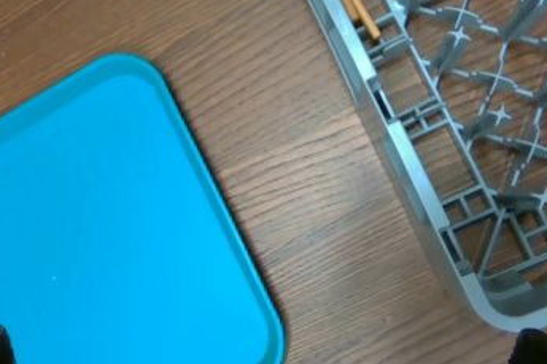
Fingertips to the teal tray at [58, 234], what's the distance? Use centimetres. It's 40.1 centimetres.
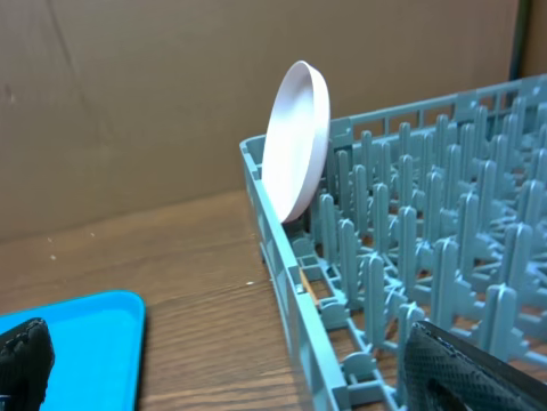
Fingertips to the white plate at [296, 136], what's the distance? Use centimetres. It's 39.1 centimetres.
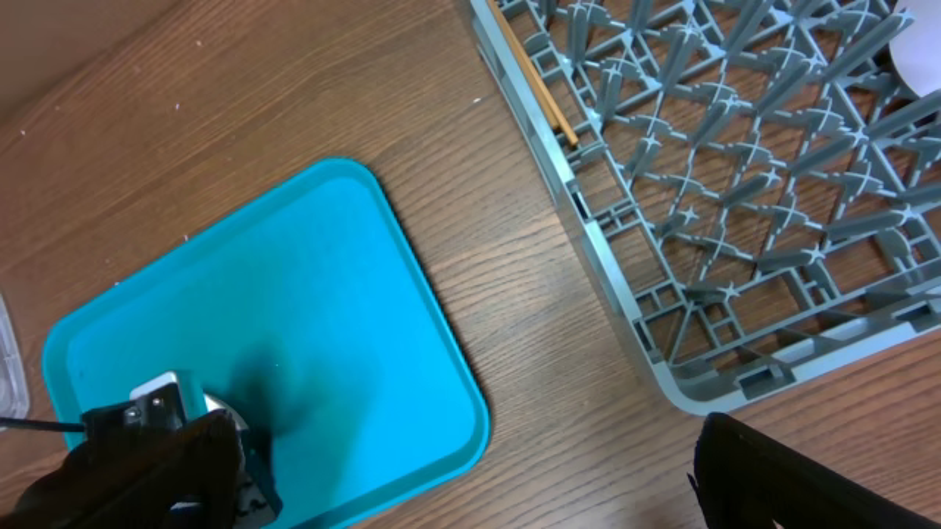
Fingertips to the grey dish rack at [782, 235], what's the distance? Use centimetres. It's 36.2 centimetres.
